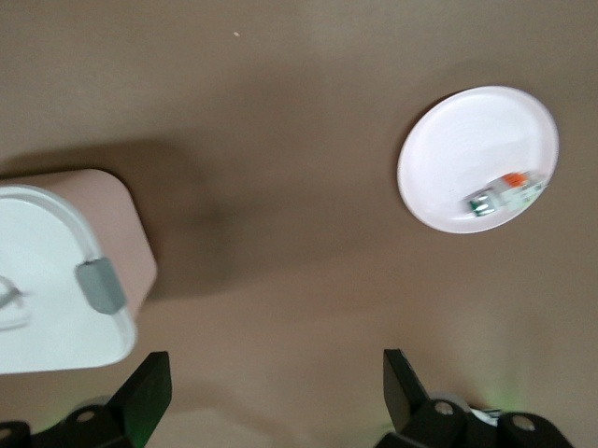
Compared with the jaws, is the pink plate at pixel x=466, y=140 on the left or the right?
Right.

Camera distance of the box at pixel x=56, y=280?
0.383 meters.

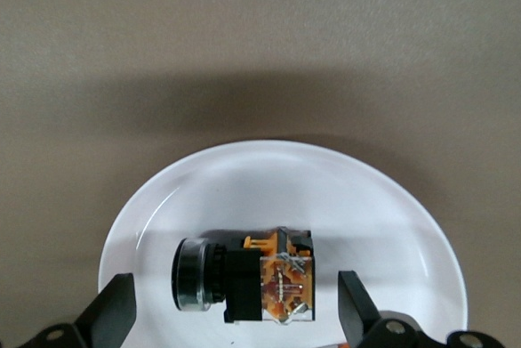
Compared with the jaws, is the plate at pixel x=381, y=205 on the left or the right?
Right.

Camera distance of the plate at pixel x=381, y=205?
0.165 meters.

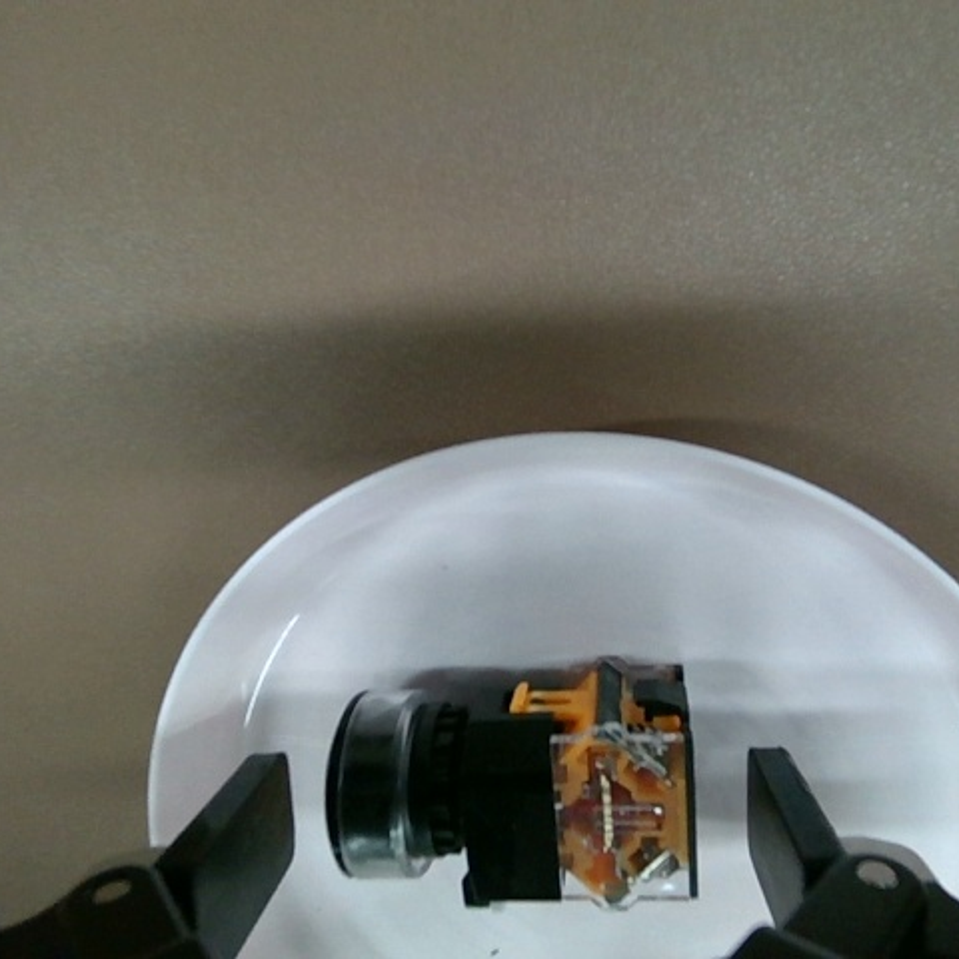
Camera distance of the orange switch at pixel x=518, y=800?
0.138 meters.

